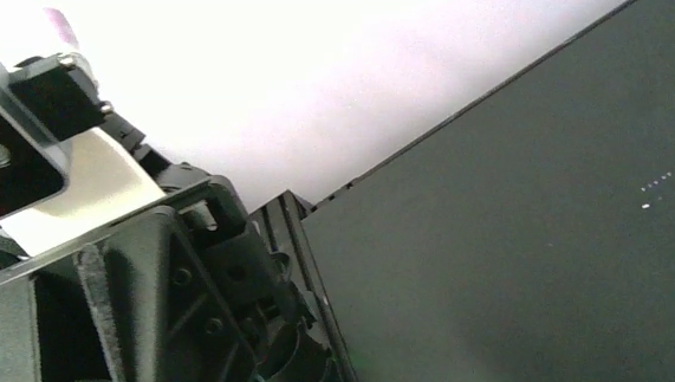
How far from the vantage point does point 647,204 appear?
43.6cm

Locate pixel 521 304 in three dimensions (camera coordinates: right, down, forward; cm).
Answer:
(16.3, 10.0, 43.4)

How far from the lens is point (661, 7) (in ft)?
1.992

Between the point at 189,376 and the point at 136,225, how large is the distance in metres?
0.050

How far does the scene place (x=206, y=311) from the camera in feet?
0.584

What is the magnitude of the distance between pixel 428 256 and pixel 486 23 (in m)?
0.346

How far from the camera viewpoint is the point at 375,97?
700 millimetres

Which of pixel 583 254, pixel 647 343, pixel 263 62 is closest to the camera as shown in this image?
pixel 647 343

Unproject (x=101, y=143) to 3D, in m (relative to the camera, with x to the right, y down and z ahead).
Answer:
(-0.078, -0.015, 0.178)

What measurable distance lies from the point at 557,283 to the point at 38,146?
0.403 meters

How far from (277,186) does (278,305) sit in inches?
21.68

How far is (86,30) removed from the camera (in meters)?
0.586

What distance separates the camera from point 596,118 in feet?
1.764

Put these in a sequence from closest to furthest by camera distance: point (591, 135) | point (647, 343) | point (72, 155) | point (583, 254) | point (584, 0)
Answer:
point (72, 155) → point (647, 343) → point (583, 254) → point (591, 135) → point (584, 0)

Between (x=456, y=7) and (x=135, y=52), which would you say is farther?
(x=456, y=7)

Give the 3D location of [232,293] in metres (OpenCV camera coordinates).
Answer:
(-0.039, 0.038, 0.193)

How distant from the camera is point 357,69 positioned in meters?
0.673

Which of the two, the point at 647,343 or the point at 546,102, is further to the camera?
the point at 546,102

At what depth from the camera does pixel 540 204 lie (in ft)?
1.636

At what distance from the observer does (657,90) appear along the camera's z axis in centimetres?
52.0

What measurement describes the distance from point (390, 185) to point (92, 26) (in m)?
0.377

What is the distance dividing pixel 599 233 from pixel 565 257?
1.49 inches
